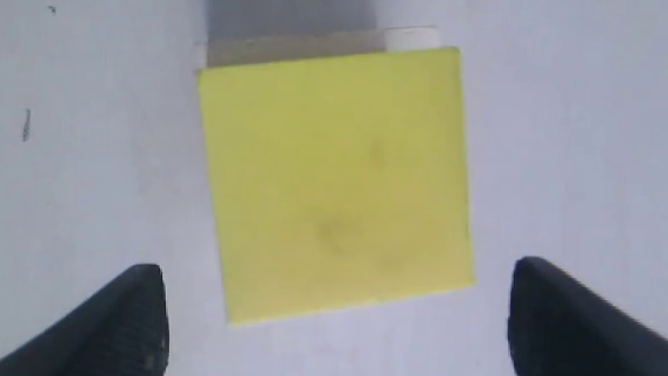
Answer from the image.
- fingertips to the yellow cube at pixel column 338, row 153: 3.3 cm.
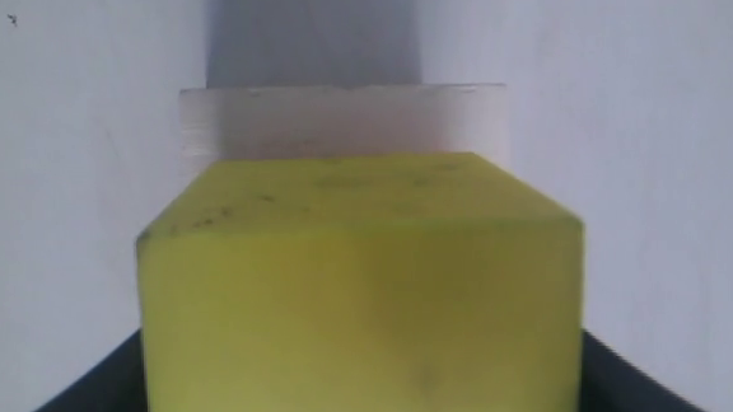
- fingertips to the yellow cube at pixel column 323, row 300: 4.6 cm.
